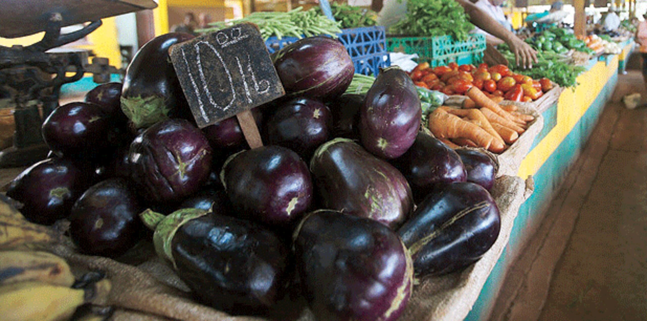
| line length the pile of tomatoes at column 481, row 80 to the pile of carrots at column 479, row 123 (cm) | 50.8 |
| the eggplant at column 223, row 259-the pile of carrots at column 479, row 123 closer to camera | eggplant |
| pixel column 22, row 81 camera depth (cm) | 131.7 |
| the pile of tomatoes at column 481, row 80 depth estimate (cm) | 198.8 |
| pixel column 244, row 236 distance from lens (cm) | 78.2 |
